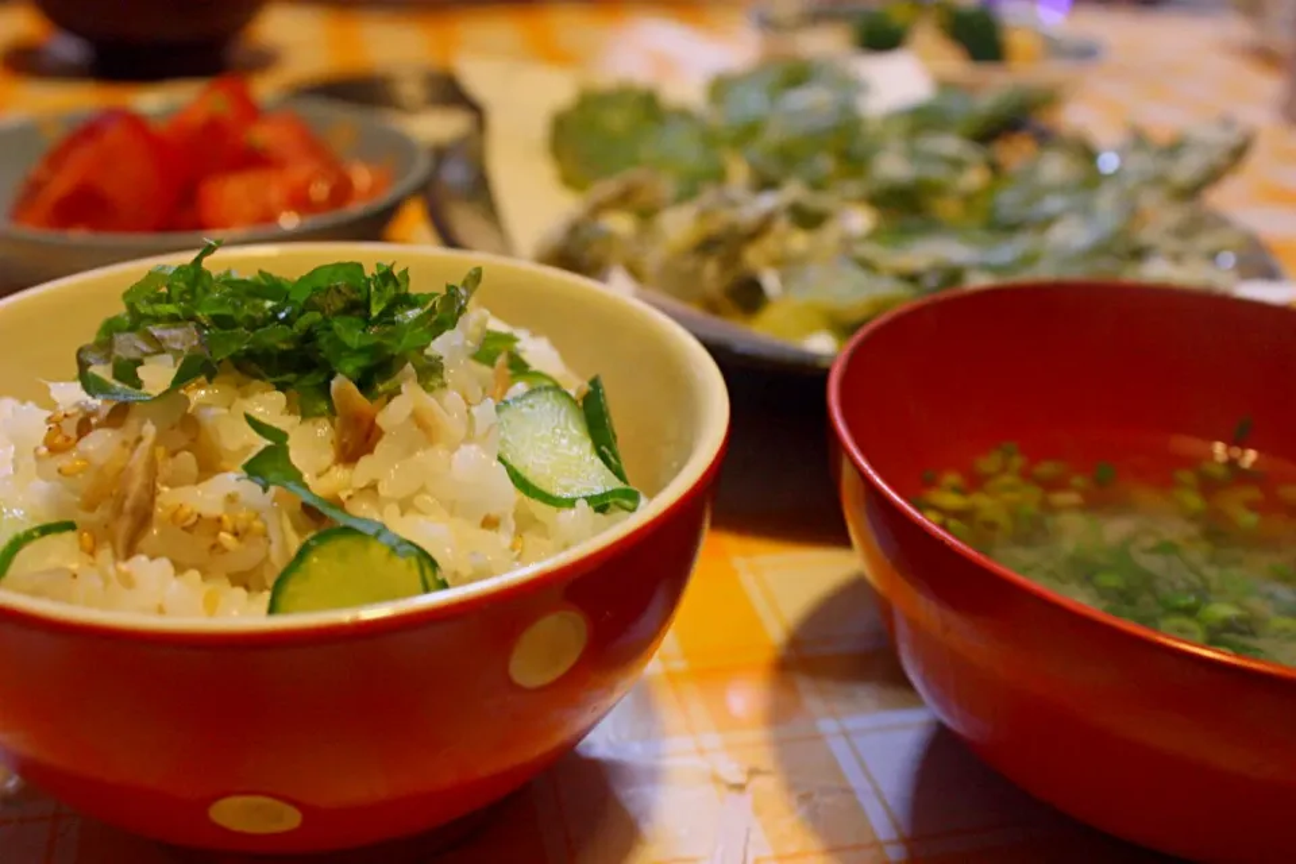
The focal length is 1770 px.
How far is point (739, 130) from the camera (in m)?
0.552
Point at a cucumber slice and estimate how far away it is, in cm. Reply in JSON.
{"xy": [348, 574], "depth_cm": 27.1}
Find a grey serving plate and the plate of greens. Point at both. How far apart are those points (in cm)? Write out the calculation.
Grey serving plate: pixel (482, 223), depth: about 46.7 cm
Plate of greens: pixel (841, 200), depth: about 50.4 cm
Offset across the image: about 9.9 cm
Depth offset = 50.4 - 46.7 = 3.7 cm
Total distance = sqrt(offset across the image^2 + depth offset^2) = sqrt(9.9^2 + 3.7^2) = 10.6 cm
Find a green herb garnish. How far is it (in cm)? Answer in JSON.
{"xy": [276, 328], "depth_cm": 29.3}
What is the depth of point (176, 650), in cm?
24.9
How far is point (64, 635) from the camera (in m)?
0.250
